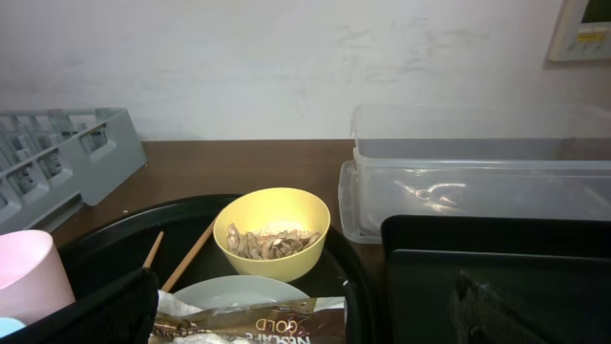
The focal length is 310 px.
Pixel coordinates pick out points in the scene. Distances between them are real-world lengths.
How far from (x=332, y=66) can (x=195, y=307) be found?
44.8cm

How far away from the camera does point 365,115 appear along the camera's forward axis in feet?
1.518

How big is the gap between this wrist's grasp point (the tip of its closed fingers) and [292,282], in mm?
226

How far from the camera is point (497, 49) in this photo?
1.691 feet

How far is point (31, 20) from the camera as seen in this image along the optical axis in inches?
23.04

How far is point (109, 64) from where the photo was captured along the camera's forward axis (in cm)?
60.7

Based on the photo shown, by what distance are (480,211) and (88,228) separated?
19.06 inches

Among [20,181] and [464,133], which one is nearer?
[20,181]

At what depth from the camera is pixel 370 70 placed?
55.6cm

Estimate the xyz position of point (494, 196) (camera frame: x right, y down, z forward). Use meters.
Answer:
(0.193, 0.025, 0.311)

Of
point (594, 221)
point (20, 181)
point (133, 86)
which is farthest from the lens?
point (133, 86)

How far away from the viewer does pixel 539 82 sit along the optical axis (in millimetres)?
533

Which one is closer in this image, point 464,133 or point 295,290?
point 295,290

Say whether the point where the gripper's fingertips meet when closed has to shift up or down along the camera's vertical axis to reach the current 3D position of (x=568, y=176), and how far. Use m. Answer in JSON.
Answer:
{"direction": "up", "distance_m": 0.030}

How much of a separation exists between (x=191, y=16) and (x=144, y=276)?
0.571m

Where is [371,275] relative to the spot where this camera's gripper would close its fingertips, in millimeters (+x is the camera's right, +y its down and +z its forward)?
(65, 63, 195)

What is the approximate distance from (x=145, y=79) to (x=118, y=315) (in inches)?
25.16

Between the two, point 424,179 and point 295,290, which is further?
point 424,179

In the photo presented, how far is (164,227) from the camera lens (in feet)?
1.311

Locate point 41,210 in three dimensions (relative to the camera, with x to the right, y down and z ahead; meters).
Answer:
(-0.321, 0.049, 0.377)

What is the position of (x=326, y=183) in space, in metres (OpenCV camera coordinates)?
(0.036, 0.020, 0.477)

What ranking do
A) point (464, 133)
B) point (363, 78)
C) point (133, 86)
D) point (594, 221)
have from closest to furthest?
point (594, 221) → point (464, 133) → point (363, 78) → point (133, 86)

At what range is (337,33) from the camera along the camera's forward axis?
1.748ft

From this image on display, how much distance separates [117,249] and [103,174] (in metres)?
0.165

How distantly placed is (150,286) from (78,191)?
434 mm

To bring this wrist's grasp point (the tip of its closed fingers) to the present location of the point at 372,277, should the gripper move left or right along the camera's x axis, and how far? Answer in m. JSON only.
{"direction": "right", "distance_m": 0.065}

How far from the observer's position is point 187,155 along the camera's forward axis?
0.603m
